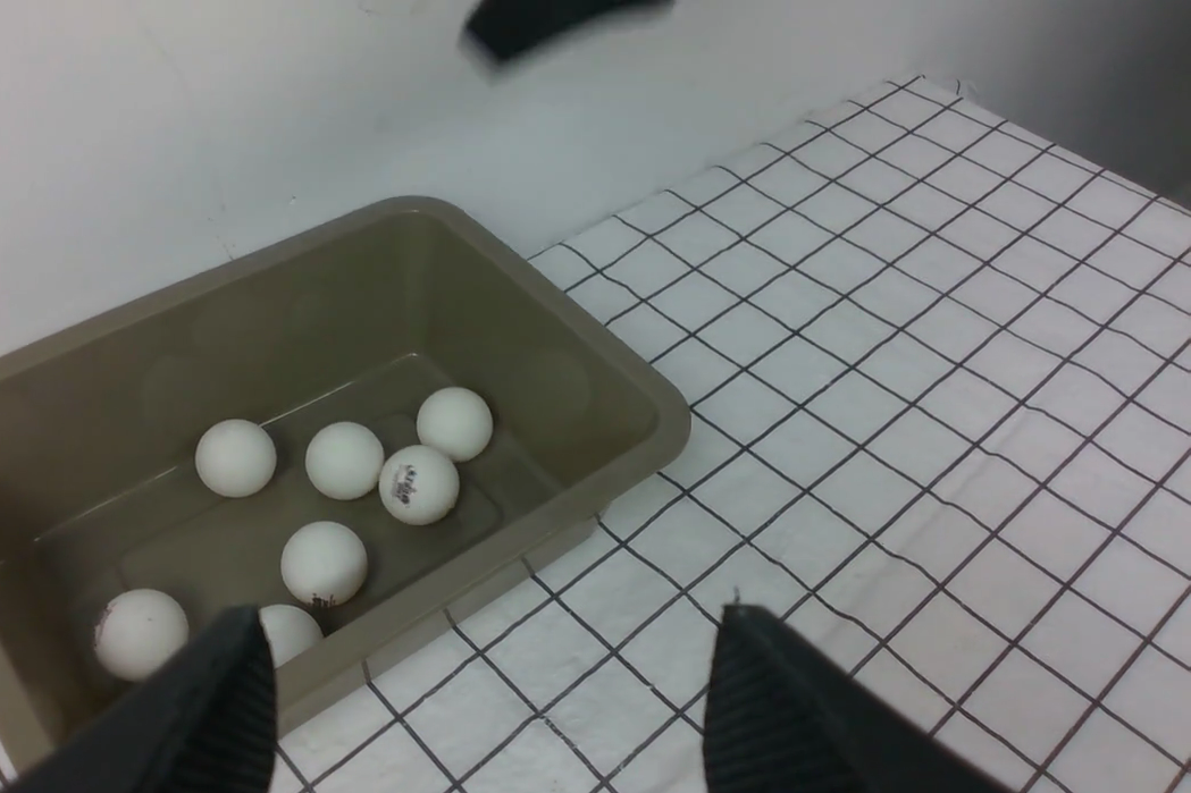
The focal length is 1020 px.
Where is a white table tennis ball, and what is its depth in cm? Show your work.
Position in the image: (345, 449)
Endpoints: (305, 461), (383, 461)
Size in the image = 383 − 305 = 78 px
True size ≈ 3.9 cm
Depth = focal length × true size ÷ size in the image = 1020 × 3.9 ÷ 78 = 51.0 cm
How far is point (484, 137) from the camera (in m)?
0.579
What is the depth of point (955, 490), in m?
0.535
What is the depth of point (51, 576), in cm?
50.0
